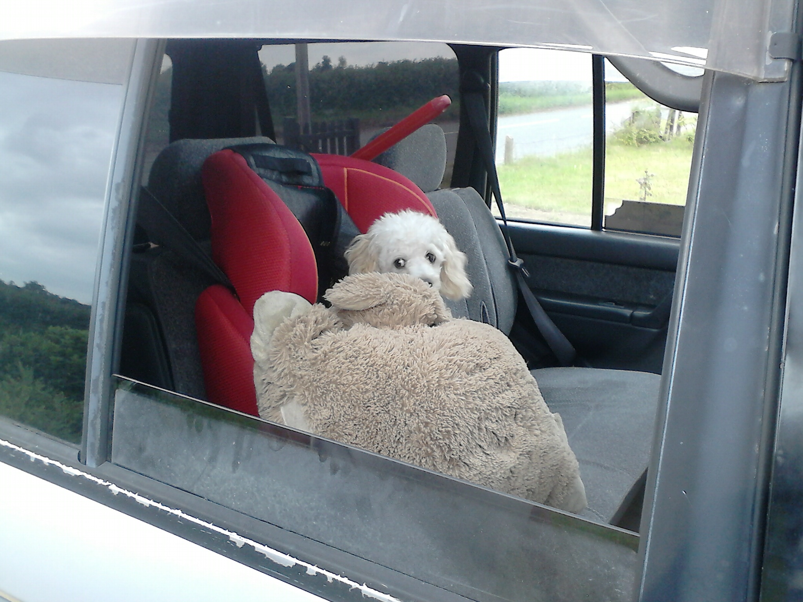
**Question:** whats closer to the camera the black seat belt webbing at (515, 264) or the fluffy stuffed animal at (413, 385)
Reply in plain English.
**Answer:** The fluffy stuffed animal sits closer.

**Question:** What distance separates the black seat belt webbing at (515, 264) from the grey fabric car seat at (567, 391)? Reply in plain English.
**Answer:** They're about 0.38 m apart.

